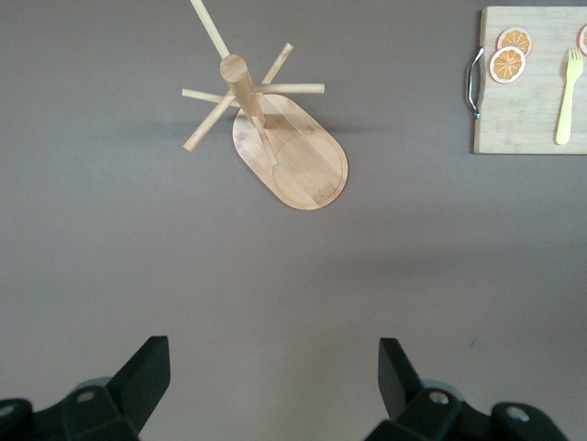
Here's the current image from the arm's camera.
**Question:** please estimate depth for pixel (127, 69)
Answer in inches. Number only.
**Answer:** 23.1

**Question:** Depth estimate for pixel (495, 35), please. Answer in inches. Number only.
**Answer:** 23.0

**Question:** Tell me how far it is between pixel (248, 28) and pixel (495, 35). Answer in inches. Number only.
**Answer:** 16.2

**Question:** How far is pixel (469, 159) from where the picture was taken? Answer in inches. Number only.
**Answer:** 24.6

**Question:** Is pixel (142, 116) more than 40 inches from where the picture was taken?
**Answer:** no

**Question:** How far from the camera would you say pixel (248, 28) is? Answer in inches. Number only.
**Answer:** 23.1

